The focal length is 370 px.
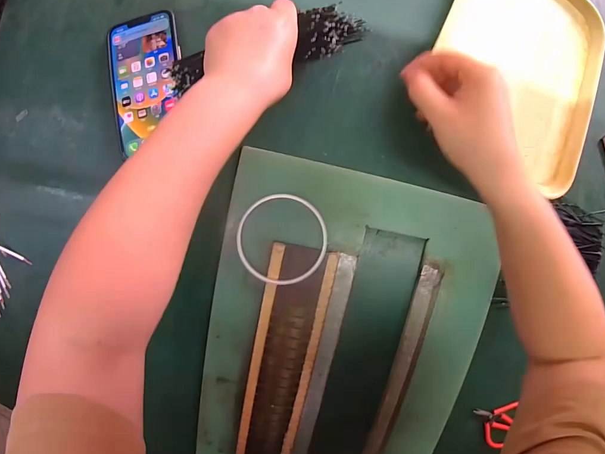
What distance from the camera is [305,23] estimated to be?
0.918ft

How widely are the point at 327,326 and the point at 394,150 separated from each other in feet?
0.62

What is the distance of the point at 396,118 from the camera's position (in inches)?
13.66

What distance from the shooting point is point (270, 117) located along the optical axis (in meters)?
0.34

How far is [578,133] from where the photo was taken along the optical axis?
34.6cm

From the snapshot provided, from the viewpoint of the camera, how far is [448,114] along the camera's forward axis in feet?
0.74

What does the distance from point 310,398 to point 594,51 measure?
1.871 feet

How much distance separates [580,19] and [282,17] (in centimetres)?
42.2

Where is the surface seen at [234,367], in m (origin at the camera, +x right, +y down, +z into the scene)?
(-0.071, 0.145, 0.355)

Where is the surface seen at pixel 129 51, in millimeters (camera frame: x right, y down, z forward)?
(-173, -169, 301)

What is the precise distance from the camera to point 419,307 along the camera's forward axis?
1.200 feet

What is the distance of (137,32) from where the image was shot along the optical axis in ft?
0.98

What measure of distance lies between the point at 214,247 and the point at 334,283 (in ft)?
0.39

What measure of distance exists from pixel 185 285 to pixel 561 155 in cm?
45.3

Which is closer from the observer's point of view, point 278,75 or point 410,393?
point 278,75

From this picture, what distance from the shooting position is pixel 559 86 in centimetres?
34.8

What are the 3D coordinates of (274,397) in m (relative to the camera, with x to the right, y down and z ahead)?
(-0.031, 0.182, 0.360)

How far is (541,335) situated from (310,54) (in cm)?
31.7

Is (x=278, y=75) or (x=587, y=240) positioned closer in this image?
(x=278, y=75)

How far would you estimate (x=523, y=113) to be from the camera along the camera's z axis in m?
0.35
